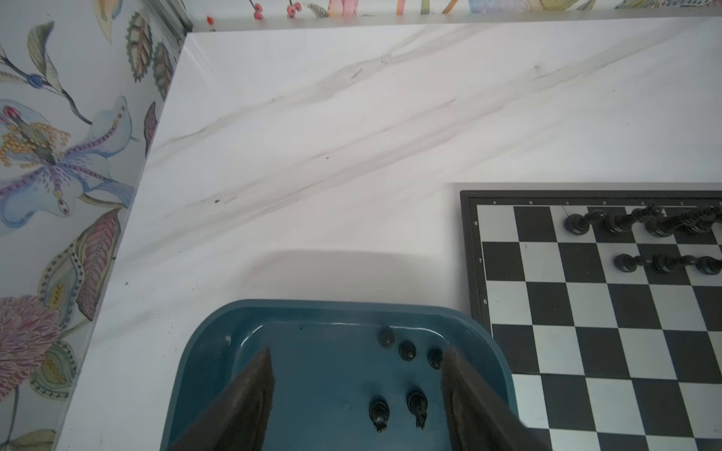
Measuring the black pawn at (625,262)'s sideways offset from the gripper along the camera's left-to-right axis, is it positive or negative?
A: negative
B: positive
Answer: B
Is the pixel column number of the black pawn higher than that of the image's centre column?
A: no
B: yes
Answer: B
